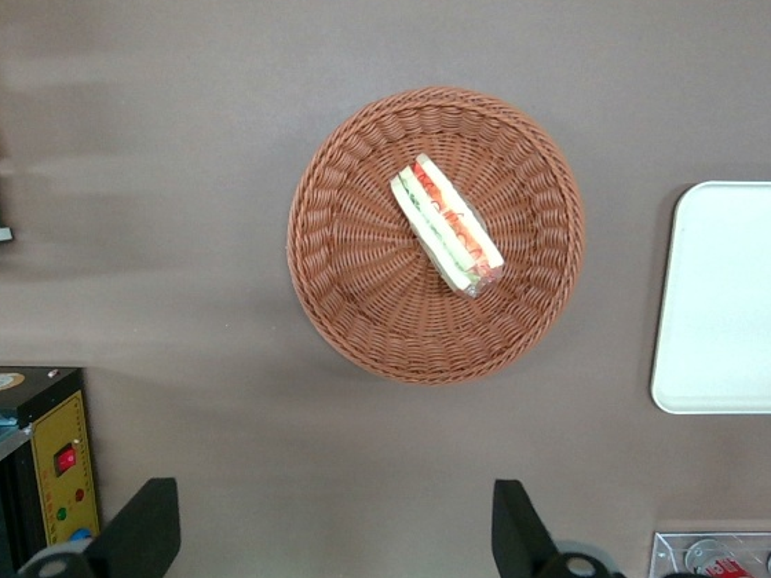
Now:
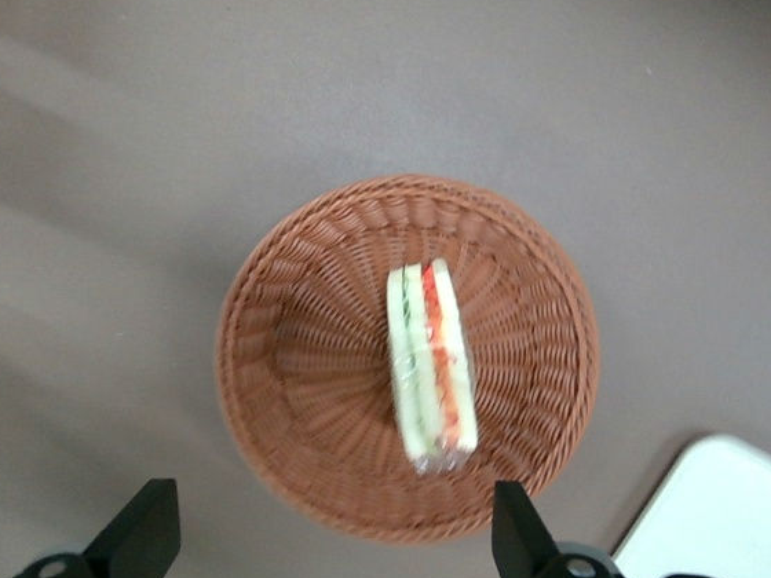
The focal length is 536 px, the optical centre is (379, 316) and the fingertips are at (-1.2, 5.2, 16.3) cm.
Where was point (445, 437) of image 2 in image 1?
[479, 265]
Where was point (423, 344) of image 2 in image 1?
[436, 215]
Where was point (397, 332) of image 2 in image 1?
[414, 217]
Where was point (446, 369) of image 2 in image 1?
[459, 222]
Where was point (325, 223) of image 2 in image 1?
[329, 169]
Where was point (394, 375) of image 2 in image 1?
[426, 245]
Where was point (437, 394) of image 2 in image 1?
[460, 241]
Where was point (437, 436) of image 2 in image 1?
[473, 267]
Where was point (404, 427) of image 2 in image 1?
[448, 273]
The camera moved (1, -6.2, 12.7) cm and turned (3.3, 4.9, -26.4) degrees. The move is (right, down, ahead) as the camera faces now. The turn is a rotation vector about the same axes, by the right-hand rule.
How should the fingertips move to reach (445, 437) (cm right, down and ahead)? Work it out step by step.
In image 1: (479, 265)
Lens distortion: small
With the camera's turn undone = (479, 265) rotated by (-3.3, -4.9, 26.4) degrees = (439, 334)
Shift in y = 334 − 437 = -103 px
Pixels from centre = 334 − 316 = 18 px
Depth = (focal length × move down − pixels from centre × move ahead) ÷ shift = (536 × (-6.2) − 18 × 12.7) ÷ (-103) = (-3323.2 − 228.6) ÷ (-103) = -3551.8 ÷ (-103) = 34.5 cm
Right of the camera = (x − centre x) × depth ÷ focal length = (445 − 379) × 34.5 ÷ 536 = 4.2 cm
Down from the camera = (y − centre y) × depth ÷ focal length = (437 − 316) × 34.5 ÷ 536 = 7.8 cm
From the fingertips = (right, down, depth) − fingertips = (4.2, 7.8, 34.5) − (-1.2, 5.2, 16.3) = (5.4, 2.6, 18.2) cm
Would the fingertips close on that exact spot? no
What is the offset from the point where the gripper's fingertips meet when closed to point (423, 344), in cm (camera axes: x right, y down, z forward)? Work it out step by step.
In image 1: (436, 215)
Lens distortion: small
With the camera's turn undone = (436, 215) rotated by (-3.3, -4.9, 26.4) degrees = (423, 271)
Shift in y = 271 − 344 = -73 px
Pixels from centre = 271 − 316 = -45 px
Depth = (focal length × move down − pixels from centre × move ahead) ÷ shift = (536 × (-6.2) − (-45) × 12.7) ÷ (-73) = (-3323.2 − (-571.5)) ÷ (-73) = -2751.7 ÷ (-73) = 37.7 cm
Right of the camera = (x − centre x) × depth ÷ focal length = (423 − 379) × 37.7 ÷ 536 = 3.1 cm
Down from the camera = (y − centre y) × depth ÷ focal length = (344 − 316) × 37.7 ÷ 536 = 2.0 cm
From the fingertips = (right, down, depth) − fingertips = (3.1, 2.0, 37.7) − (-1.2, 5.2, 16.3) = (4.3, -3.2, 21.4) cm
Would the fingertips close on that exact spot? no
